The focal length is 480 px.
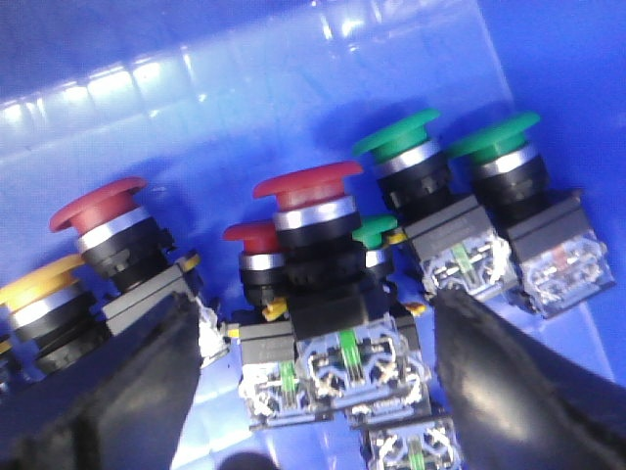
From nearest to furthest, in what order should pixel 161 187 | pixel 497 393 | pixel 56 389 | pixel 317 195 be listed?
1. pixel 56 389
2. pixel 497 393
3. pixel 317 195
4. pixel 161 187

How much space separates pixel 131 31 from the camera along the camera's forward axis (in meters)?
0.20

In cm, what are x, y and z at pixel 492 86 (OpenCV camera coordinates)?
(7.8, -5.6, 21.3)

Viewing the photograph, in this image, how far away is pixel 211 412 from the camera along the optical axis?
20.2cm

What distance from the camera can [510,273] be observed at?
186 millimetres

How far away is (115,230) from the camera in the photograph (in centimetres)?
16.9

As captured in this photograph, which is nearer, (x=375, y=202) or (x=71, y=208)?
(x=71, y=208)

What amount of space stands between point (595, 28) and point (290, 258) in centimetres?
13.0

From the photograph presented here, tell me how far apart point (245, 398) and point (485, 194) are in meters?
0.12

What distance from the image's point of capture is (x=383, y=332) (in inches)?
6.20

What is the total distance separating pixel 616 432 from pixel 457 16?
0.635 feet

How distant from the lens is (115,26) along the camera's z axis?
0.20 metres

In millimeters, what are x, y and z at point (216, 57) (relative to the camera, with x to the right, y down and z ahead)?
(-41, -67, 205)

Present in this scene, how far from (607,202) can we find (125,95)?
0.642 feet

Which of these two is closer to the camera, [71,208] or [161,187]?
[71,208]

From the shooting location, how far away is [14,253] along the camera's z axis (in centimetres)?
19.1

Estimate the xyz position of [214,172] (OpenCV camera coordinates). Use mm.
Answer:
(-42, -18, 202)

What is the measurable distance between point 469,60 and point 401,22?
0.03m

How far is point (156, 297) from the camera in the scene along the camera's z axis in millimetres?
97

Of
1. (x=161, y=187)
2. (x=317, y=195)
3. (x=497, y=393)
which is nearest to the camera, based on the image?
(x=497, y=393)

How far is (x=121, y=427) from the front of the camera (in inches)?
2.88

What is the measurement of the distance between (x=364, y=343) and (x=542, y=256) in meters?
0.08

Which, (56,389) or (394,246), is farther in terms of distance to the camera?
(394,246)
